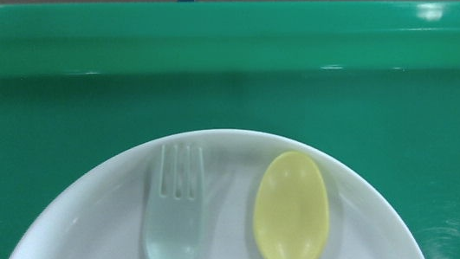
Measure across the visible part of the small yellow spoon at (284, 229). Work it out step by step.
True size ~ 3.3 cm
Endpoints: (253, 229), (329, 229)
Size in pixels = 329 - 253 = 76 px
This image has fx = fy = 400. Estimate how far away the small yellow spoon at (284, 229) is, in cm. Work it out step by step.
Depth = focal length * true size / size in pixels = 400 * 3.3 / 76 = 17.4 cm
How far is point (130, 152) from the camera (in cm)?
16.7
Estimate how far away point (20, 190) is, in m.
0.179
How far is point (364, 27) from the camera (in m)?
0.169
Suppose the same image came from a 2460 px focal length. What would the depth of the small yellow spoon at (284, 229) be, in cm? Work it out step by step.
Depth = focal length * true size / size in pixels = 2460 * 3.3 / 76 = 106.8 cm
